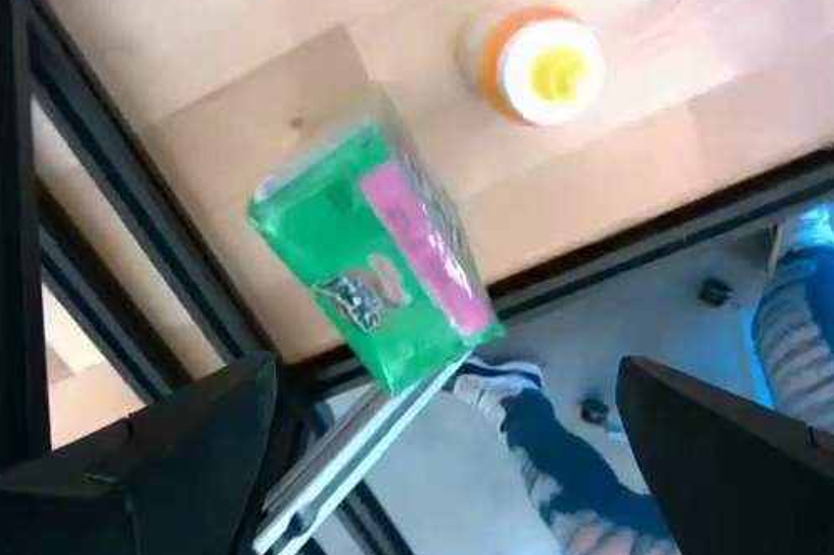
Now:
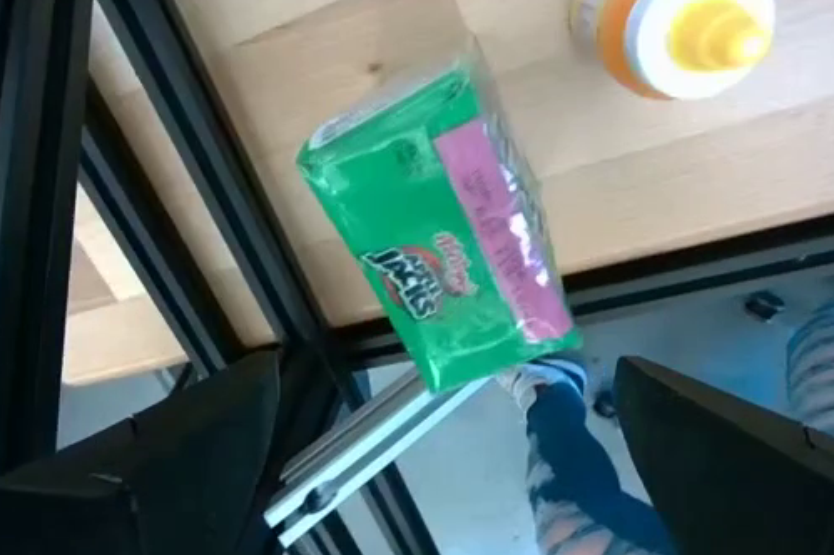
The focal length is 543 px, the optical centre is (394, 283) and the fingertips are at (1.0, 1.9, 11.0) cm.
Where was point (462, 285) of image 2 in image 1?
[399, 297]
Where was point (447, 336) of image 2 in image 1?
[393, 343]
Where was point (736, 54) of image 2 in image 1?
[573, 91]
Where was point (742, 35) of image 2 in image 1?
[575, 78]
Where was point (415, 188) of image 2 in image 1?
[348, 222]
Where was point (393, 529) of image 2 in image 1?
[375, 550]
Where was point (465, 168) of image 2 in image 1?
[386, 200]
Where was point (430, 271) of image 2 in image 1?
[370, 289]
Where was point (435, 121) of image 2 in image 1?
[356, 167]
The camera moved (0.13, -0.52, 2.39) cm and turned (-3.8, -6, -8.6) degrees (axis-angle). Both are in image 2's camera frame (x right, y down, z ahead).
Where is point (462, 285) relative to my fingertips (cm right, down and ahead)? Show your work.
In image 1: (399, 297)
Lens distortion: small
Corrected for the turn = (399, 297) rotated by (3.8, 6, 8.6) degrees = (456, 266)
Parallax in y = 266 - 285 = -19 px
Pixels from centre = 266 - 283 = -17 px
Depth = (focal length · move down - pixels from centre · move ahead) / parallax = (543 · (-0.52) - (-17) · 2.39) / (-19) = (-282.36 - (-40.63)) / (-19) = -241.73 / (-19) = 12.7 cm
Right of the camera = (x - centre x) · depth / focal length = (462 - 394) · 12.7 / 543 = 1.6 cm
Down from the camera = (y - centre y) · depth / focal length = (285 - 283) · 12.7 / 543 = 0.0 cm
From the fingertips = (right, down, depth) - fingertips = (1.6, 0.0, 12.7) - (1.0, 1.9, 11.0) = (0.6, -1.9, 1.7) cm
Would closing now pinch that exact spot? no
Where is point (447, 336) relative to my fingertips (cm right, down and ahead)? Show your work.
In image 1: (393, 343)
Lens distortion: small
Corrected for the turn = (393, 343) rotated by (3.8, 6, 8.6) degrees = (443, 310)
Parallax in y = 310 - 336 = -26 px
Pixels from centre = 310 - 283 = 27 px
Depth = (focal length · move down - pixels from centre · move ahead) / parallax = (543 · (-0.52) - 27 · 2.39) / (-26) = (-282.36 - 64.53) / (-26) = -346.89 / (-26) = 13.3 cm
Right of the camera = (x - centre x) · depth / focal length = (447 - 394) · 13.3 / 543 = 1.3 cm
Down from the camera = (y - centre y) · depth / focal length = (336 - 283) · 13.3 / 543 = 1.3 cm
From the fingertips = (right, down, depth) - fingertips = (1.3, 1.3, 13.3) - (1.0, 1.9, 11.0) = (0.3, -0.6, 2.3) cm
Would closing now pinch that exact spot? no
